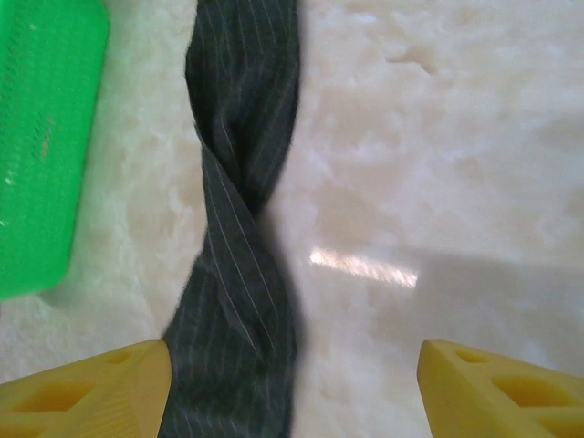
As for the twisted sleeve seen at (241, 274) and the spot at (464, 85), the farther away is the twisted sleeve seen at (241, 274).
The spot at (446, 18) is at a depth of 0.184 meters.
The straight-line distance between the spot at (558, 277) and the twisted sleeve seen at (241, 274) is 0.164 meters.
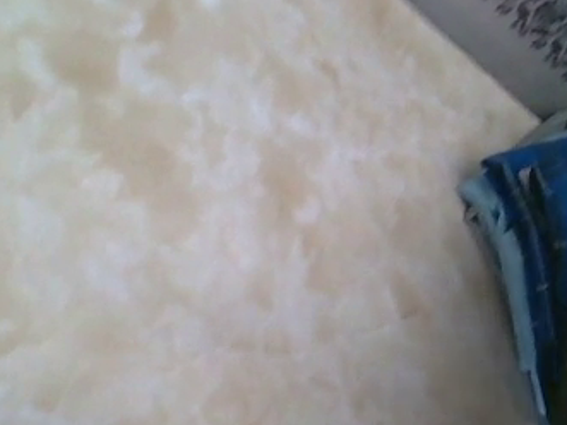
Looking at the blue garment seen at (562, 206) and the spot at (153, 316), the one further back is the blue garment seen at (562, 206).
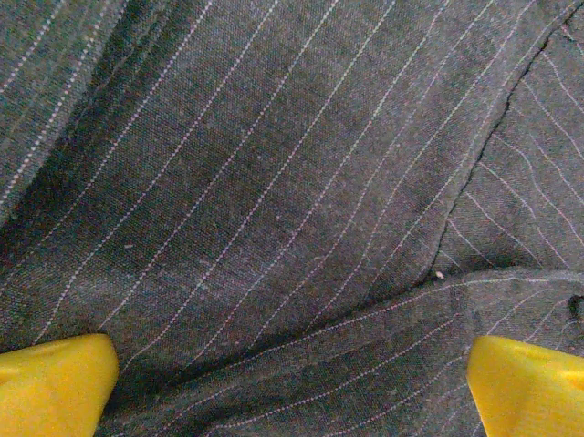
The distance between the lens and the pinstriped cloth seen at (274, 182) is 0.099 meters.
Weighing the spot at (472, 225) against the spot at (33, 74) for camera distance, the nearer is the spot at (33, 74).
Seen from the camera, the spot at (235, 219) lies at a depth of 0.097 meters.
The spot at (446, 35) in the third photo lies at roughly 0.111 meters from the camera.
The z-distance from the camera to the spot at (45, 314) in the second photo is 0.293 meters.
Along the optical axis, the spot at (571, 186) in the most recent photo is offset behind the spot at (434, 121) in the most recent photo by 0.024 meters.
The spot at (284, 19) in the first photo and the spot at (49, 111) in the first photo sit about 0.237 meters from each other.
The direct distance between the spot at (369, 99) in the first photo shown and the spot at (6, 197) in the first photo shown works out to 0.319 meters.
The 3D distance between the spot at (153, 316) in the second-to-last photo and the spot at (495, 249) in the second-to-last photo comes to 0.303 meters.
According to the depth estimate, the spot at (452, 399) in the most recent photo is 0.123 meters from the camera.
